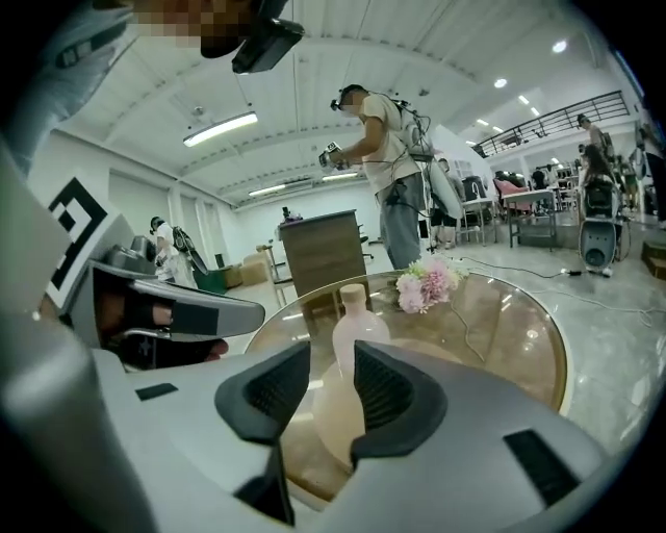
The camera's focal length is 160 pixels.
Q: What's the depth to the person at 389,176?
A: About 84 cm.
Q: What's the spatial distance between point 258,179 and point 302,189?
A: My estimate is 139 cm.
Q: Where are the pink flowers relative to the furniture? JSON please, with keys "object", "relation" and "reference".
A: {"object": "pink flowers", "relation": "on", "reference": "round glass-topped table"}
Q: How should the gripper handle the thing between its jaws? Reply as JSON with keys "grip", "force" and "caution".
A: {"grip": "close both jaws evenly around the body, below the narrow neck", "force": "gentle, just enough to stop slipping", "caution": "it may be breakable, so keep it upright and set it down softly"}
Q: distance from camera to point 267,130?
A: It's 230 cm away.
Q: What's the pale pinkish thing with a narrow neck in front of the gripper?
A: It's a bottle or a bottle-shaped vase.
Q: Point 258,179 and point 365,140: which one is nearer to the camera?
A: Looks like point 365,140.
